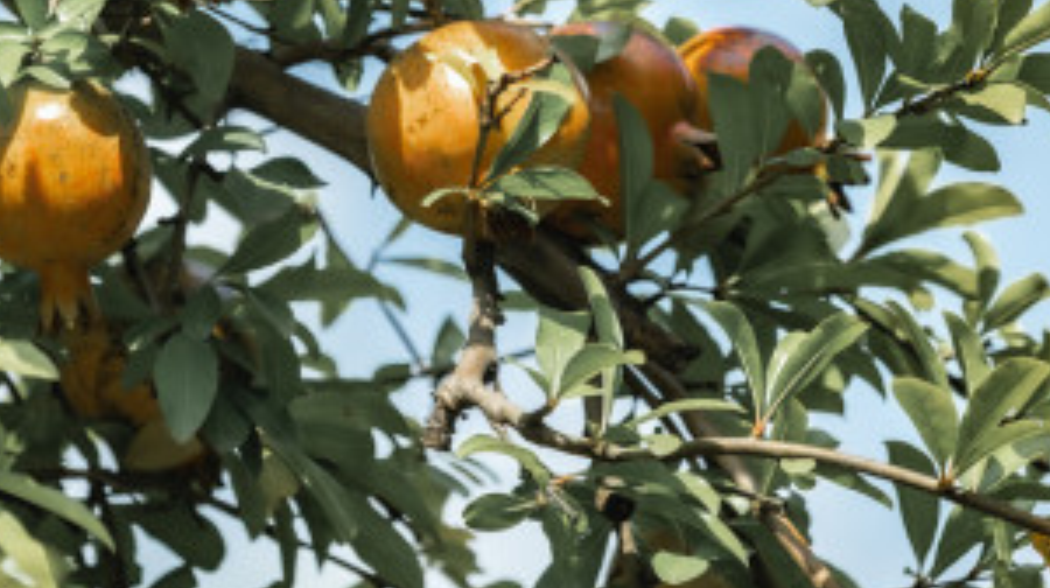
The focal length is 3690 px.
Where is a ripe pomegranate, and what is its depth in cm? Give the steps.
Location: (54, 190)
Edges: (47, 89), (99, 383)
Size in the image = sqrt((99 - 47)^2 + (383 - 89)^2) = 299 px
Physical size ≈ 11.0 cm
Distance = focal length * physical size / size in the image = 3690 * 11.0 / 299 = 135.8 cm
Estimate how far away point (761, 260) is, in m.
1.495
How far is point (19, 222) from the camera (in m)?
1.358
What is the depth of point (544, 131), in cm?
137.3
